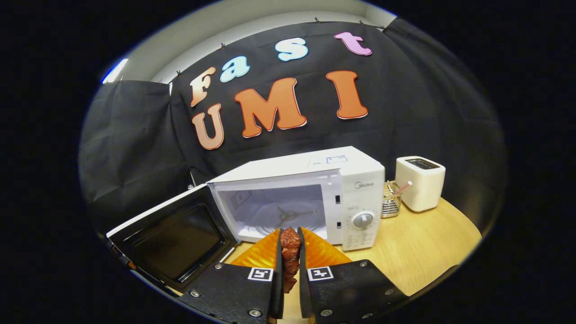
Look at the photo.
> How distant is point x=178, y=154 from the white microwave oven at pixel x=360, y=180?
~105.5 centimetres
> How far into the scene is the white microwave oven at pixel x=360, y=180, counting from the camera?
~21.6 centimetres
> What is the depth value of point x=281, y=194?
~57.5 centimetres
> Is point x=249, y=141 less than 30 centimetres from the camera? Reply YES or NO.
NO
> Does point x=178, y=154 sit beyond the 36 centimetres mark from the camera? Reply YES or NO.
YES
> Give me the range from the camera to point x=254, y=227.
~40.5 centimetres
